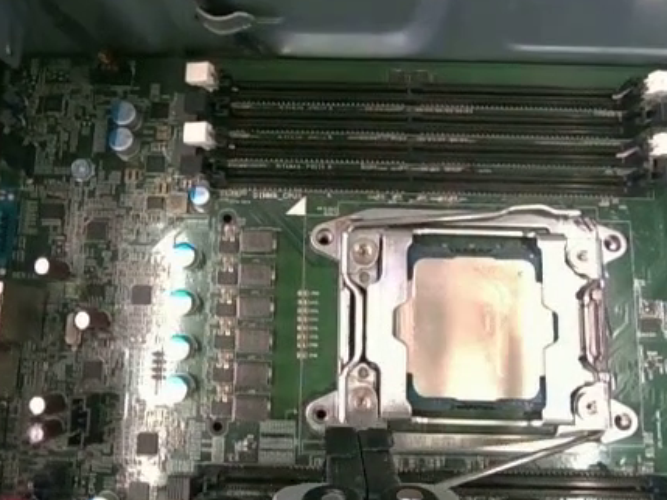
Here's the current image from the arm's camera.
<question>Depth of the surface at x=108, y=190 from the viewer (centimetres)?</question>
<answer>Roughly 20.3 centimetres.</answer>
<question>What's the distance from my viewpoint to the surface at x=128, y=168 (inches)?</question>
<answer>8.0 inches from the camera.</answer>
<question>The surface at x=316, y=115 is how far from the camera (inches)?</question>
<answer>I'd estimate 8.0 inches.</answer>
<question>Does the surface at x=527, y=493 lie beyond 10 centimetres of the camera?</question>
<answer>Yes.</answer>
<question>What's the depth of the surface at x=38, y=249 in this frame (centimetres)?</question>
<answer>Close to 20.0 centimetres.</answer>
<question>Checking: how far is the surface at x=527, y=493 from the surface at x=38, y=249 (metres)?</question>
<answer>Roughly 0.172 metres.</answer>
